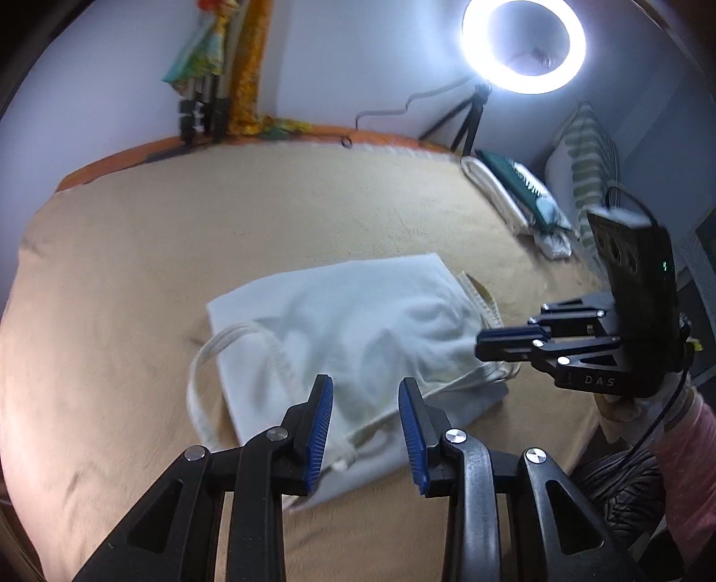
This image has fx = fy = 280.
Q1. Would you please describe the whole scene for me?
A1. A white cloth bag with straps lies on a wide surface covered in tan fabric, with the black jaws of a gripper in front of it. Another black gripper device reaches in from the right, near a person's arm in a pink sleeve. Behind the surface are a lit ring light on a tripod, a small stack of folded-looking items and some colorful fabric against a pale wall.

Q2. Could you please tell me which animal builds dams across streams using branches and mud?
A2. The beaver.

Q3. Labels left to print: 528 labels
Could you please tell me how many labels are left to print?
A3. There are 528 labels left to print.

Q4. Work out whether pixel [541, 245] or pixel [391, 476] is the more distant one.
A4. pixel [541, 245]

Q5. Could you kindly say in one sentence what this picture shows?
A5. The picture shows two black grippers near a white cloth bag lying on a tan-covered surface, with a bright ring light behind it.

Q6. Which one is farther, camera-wise: pixel [349, 148] or pixel [357, 416]?
A6. pixel [349, 148]

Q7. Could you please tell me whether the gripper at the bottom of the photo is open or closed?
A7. The gripper is open, with a gap between its two jaws.

Q8. Camera-to-tan blanket at [134, 277] range? In meters, please.
A8. 0.174 metres

